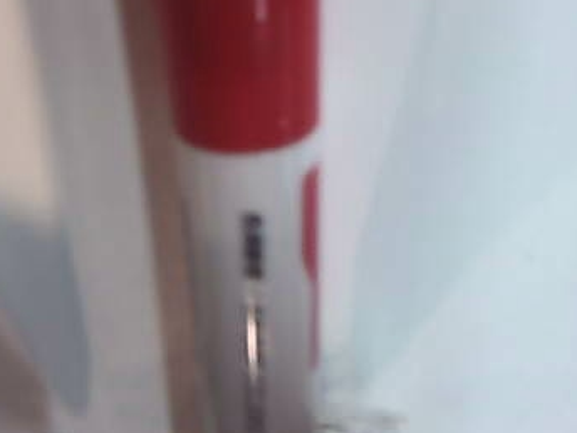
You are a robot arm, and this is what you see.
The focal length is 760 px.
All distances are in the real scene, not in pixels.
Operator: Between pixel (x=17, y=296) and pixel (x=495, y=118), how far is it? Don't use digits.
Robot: seven centimetres
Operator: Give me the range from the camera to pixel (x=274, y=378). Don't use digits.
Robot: ten centimetres
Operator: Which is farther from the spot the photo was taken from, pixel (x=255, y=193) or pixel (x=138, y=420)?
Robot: pixel (x=138, y=420)
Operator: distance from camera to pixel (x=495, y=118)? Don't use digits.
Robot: nine centimetres
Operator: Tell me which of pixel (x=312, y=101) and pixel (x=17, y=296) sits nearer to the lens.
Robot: pixel (x=312, y=101)
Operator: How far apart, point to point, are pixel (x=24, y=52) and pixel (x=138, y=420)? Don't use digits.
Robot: six centimetres
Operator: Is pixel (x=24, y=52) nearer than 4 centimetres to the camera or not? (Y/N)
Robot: N
